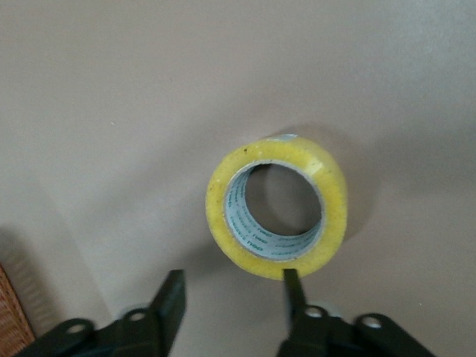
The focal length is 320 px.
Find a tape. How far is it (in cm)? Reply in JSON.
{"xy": [263, 252], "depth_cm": 24.2}
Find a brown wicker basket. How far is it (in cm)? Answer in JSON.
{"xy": [16, 339], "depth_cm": 37.6}
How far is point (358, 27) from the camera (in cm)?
24.1
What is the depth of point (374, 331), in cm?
10.2
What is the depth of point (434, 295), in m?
0.26
